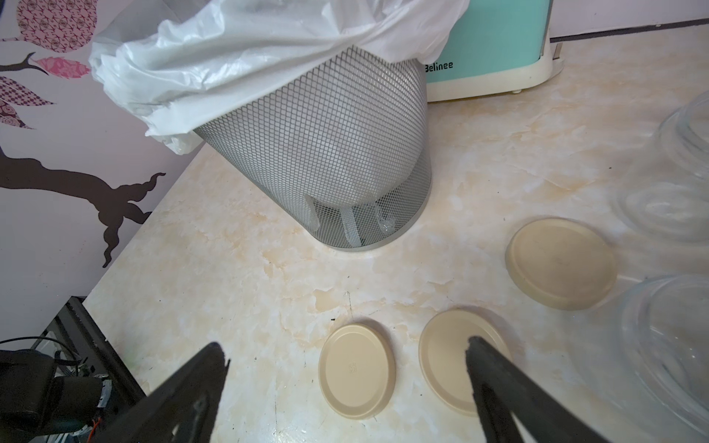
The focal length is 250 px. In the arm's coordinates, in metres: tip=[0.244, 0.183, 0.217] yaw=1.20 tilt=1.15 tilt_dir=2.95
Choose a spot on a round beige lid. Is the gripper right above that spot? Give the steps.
Round beige lid: pixel (355, 366)
Going straight down, the gripper lands at: (423, 392)
Error right in the image ≈ -0.069 m
Error up in the image ≈ 0.024 m
Image right, in the arm's axes = (cos(yaw), sin(yaw)) = (cos(1.20), sin(1.20)) = (0.362, 0.932)
Image up, in the arm's axes = (-sin(yaw), cos(yaw)) = (-0.932, 0.362)
Move = error right × image right + error up × image up = -0.069 × (0.362, 0.932) + 0.024 × (-0.932, 0.362) = (-0.047, -0.056) m
New position = tip + move = (0.244, 0.183) + (-0.047, -0.056) = (0.197, 0.127) m
Length of the move = √((-0.047)² + (-0.056)²) = 0.073 m
Lined up (within 0.02 m)? 0.073 ≥ 0.02, so no
